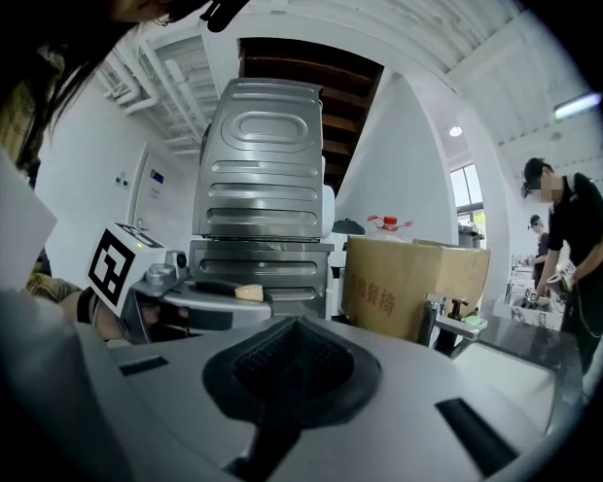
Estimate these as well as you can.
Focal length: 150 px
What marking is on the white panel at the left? It has a black and white square marker pattern, like a blocky code.
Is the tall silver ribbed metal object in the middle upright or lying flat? Upright
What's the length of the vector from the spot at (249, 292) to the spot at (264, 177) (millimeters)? 451 millimeters.
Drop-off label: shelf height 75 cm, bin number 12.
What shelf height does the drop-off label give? 75 cm
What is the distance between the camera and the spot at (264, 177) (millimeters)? 487 millimeters.
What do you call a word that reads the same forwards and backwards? A palindrome
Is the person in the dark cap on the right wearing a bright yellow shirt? No, that person is wearing a black shirt.
